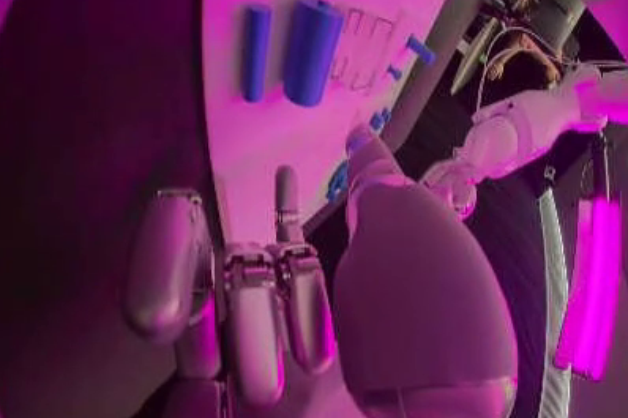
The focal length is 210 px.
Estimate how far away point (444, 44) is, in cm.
41.8
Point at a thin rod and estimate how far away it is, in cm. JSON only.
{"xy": [256, 51], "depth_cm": 9.9}
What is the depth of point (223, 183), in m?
0.17
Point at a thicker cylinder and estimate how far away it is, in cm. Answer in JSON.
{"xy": [311, 51], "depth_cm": 11.7}
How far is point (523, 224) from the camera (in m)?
1.55
